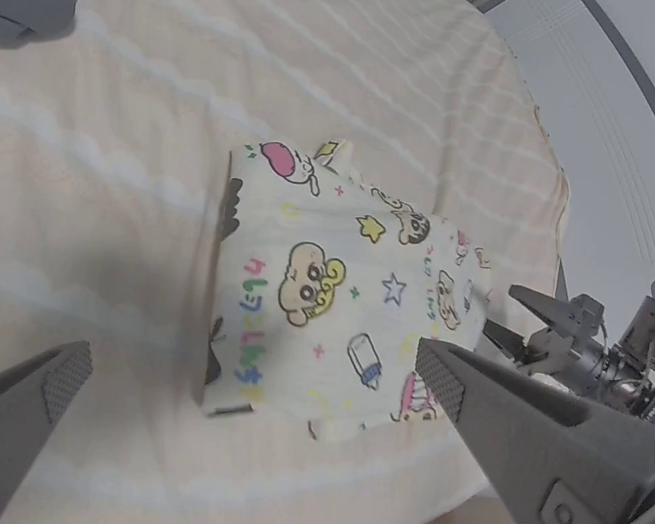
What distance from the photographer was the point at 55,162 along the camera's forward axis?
5.28 inches

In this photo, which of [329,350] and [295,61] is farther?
[295,61]

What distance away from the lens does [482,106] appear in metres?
0.640

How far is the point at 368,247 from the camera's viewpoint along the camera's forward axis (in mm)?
227

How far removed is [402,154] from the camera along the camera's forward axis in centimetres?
39.4

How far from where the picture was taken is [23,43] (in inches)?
4.65

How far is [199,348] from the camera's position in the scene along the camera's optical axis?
0.581ft

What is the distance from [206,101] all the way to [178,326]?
0.146 metres

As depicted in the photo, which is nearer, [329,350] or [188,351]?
[188,351]

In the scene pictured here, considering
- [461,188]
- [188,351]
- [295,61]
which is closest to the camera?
[188,351]

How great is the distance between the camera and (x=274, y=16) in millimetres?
279

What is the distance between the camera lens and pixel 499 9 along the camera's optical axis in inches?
43.56

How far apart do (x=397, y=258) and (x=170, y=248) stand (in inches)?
5.92

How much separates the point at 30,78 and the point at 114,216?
0.092 m

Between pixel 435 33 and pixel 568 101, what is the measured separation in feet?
1.988

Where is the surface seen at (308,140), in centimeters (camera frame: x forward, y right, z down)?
(27.6, -1.4, -9.9)

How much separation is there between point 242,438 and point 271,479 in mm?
37

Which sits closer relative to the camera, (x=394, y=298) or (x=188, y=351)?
(x=188, y=351)

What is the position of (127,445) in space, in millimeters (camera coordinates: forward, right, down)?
(143, -88, 92)

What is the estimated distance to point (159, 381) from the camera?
0.158 m

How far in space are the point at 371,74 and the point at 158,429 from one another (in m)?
0.414

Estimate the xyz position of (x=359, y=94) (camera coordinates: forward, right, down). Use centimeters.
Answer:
(35.5, 4.0, -17.9)

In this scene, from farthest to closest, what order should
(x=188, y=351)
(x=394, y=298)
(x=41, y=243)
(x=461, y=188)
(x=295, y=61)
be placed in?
(x=461, y=188) > (x=295, y=61) > (x=394, y=298) > (x=188, y=351) > (x=41, y=243)
